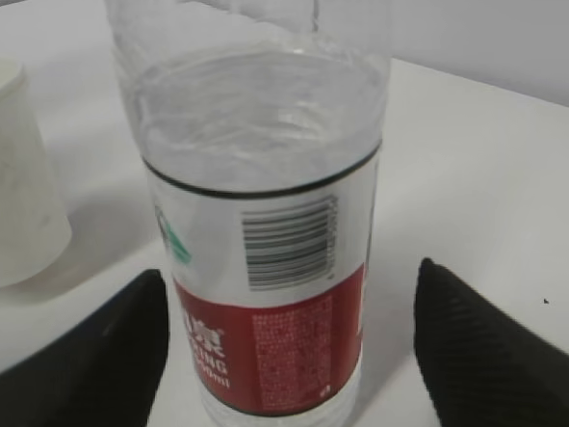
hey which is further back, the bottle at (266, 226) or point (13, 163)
Point (13, 163) is deeper.
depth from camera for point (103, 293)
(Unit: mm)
It's 245 millimetres away.
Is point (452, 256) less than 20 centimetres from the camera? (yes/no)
no
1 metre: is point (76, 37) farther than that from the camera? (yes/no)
no
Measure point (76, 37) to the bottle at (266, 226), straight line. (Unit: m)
Somewhere around 0.553 metres.
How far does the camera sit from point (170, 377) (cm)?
I'd say 20.5 centimetres.
